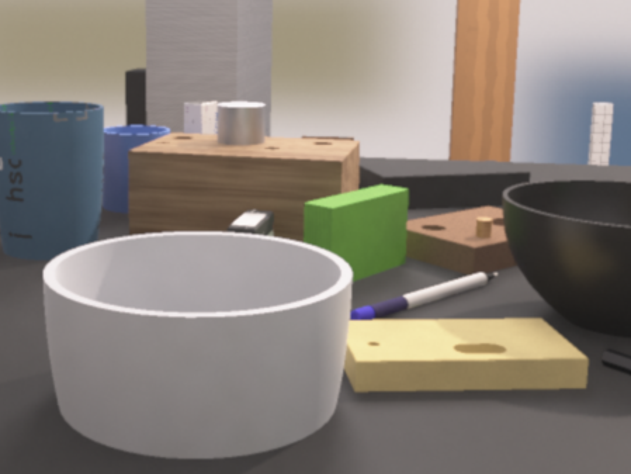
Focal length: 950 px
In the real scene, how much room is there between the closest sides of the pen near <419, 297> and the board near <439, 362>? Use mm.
31
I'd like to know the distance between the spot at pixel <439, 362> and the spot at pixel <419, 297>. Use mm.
119
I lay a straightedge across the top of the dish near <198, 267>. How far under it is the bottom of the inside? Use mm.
50
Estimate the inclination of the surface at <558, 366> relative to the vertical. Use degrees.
2
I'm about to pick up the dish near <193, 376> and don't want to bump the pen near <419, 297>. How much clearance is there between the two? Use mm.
61
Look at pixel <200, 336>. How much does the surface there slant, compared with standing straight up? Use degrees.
1
